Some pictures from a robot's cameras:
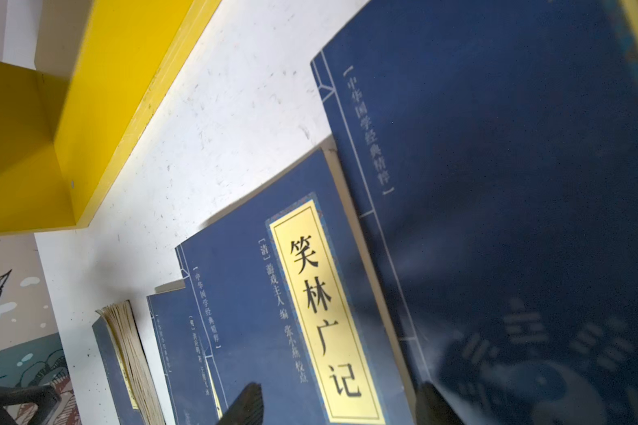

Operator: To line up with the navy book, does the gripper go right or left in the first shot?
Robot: right
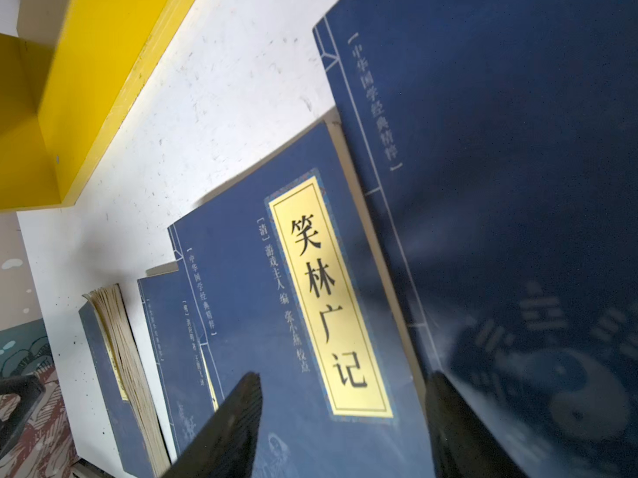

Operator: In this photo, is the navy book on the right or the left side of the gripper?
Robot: right
